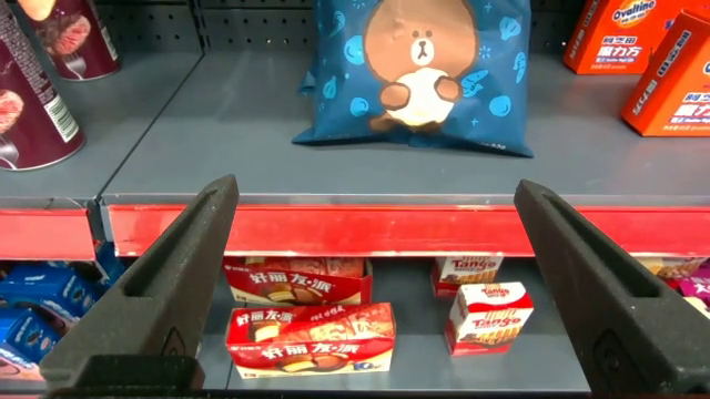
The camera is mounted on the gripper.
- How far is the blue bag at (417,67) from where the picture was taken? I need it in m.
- It's 0.272 metres away.
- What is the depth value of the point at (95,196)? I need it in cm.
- Maybe 28.4 centimetres.
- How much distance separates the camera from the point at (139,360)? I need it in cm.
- The depth is 6.0 centimetres.
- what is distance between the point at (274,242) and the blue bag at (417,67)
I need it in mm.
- 171 millimetres
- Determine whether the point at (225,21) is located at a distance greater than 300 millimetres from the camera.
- yes
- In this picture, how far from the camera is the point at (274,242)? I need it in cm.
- I'd say 28.2 centimetres.
